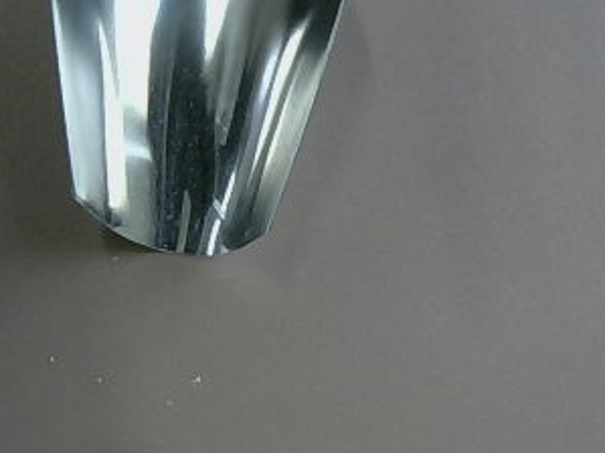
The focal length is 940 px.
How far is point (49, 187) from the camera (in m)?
0.336
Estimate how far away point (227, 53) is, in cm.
31.3
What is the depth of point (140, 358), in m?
0.339
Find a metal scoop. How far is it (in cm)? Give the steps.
Pixel: (199, 37)
Endpoints: (55, 54), (328, 54)
Apparent size = 328 - 55 = 273 px
Physical size ≈ 8.8 cm
Distance from the camera = focal length × physical size / apparent size = 940 × 8.8 / 273 = 30.3 cm
